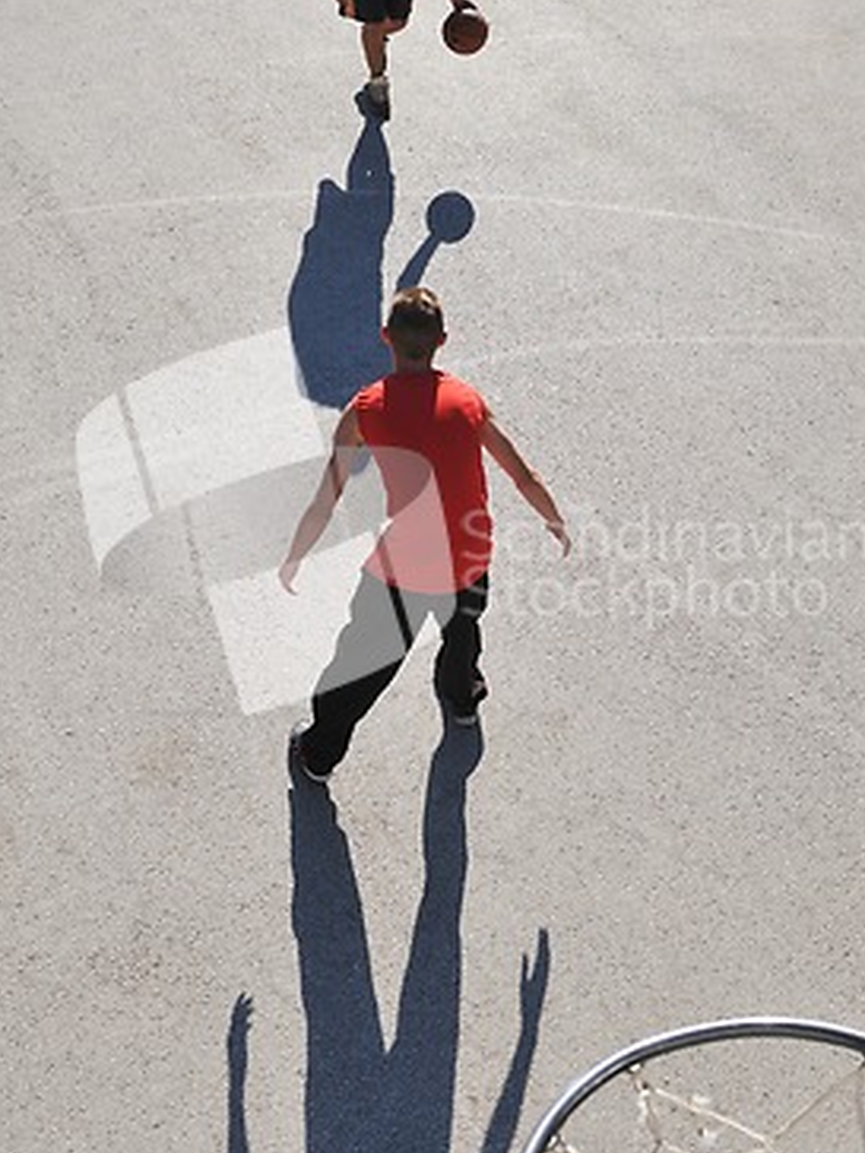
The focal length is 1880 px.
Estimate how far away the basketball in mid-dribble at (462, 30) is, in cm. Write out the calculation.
Endpoints: (466, 5), (466, 56)
Physical size ≈ 28.5 cm
Size in pixels = 56 − 5 = 51 px
Depth = focal length × physical size ÷ size in pixels = 1880 × 28.5 ÷ 51 = 1050.6 cm
